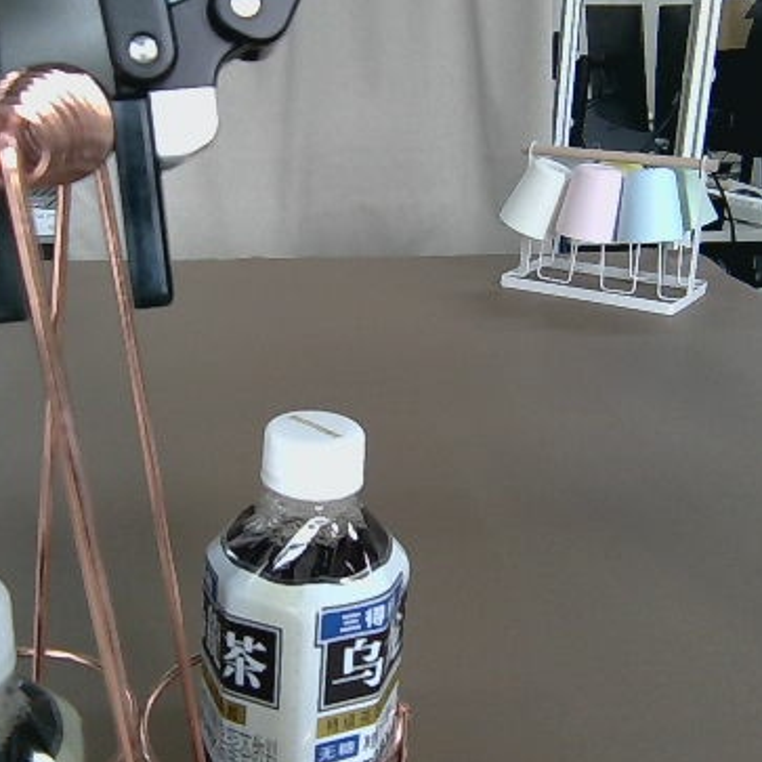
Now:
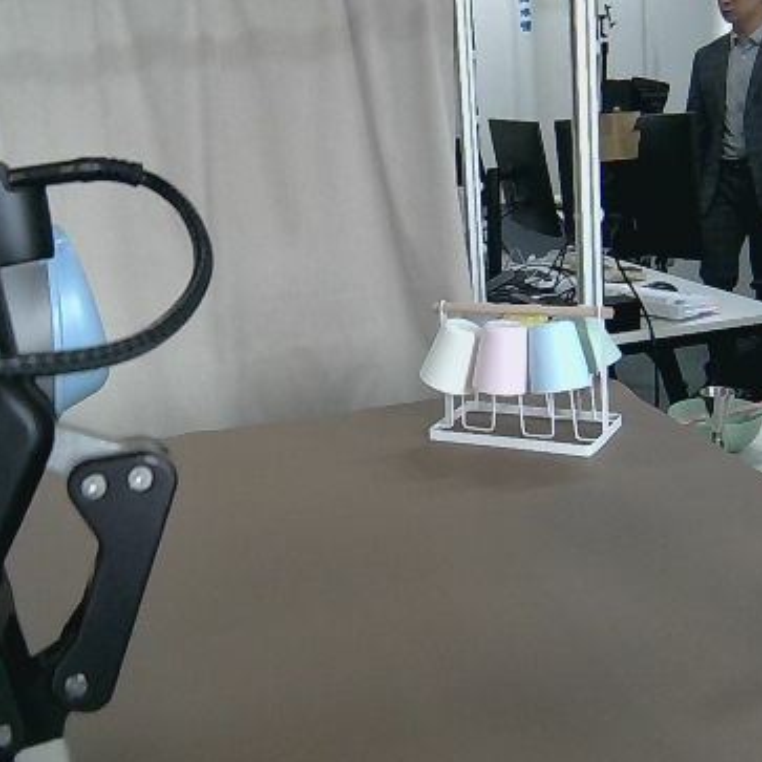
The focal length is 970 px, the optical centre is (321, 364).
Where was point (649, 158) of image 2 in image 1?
[759, 48]
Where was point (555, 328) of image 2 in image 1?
[651, 176]
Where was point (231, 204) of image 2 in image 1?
[314, 44]
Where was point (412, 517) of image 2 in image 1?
[480, 346]
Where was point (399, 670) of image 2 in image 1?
[462, 467]
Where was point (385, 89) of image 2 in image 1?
out of view
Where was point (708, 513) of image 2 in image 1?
out of view
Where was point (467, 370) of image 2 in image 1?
[551, 214]
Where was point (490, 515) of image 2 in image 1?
[562, 352]
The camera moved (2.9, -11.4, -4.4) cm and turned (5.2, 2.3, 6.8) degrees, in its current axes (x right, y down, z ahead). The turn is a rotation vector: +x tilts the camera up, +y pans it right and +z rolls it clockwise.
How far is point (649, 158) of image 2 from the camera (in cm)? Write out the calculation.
In image 1: (759, 48)
Lens distortion: small
Without the rotation = (759, 48) rotated by (-5.2, -2.3, -6.8) degrees = (669, 102)
Shift in y = 102 − 158 = -56 px
Pixels from centre = 102 − 364 = -262 px
Depth = (focal length × move down − pixels from centre × move ahead) ÷ shift = (970 × (-11.4) − (-262) × (-4.4)) ÷ (-56) = (-11058 − 1152.8) ÷ (-56) = -12210.8 ÷ (-56) = 218.0 cm
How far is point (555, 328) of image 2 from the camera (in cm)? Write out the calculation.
In image 1: (651, 176)
Lens distortion: small
Without the rotation = (651, 176) rotated by (-5.2, -2.3, -6.8) degrees = (585, 233)
Shift in y = 233 − 328 = -95 px
Pixels from centre = 233 − 364 = -131 px
Depth = (focal length × move down − pixels from centre × move ahead) ÷ shift = (970 × (-11.4) − (-131) × (-4.4)) ÷ (-95) = (-11058 − 576.4) ÷ (-95) = -11634.4 ÷ (-95) = 122.5 cm
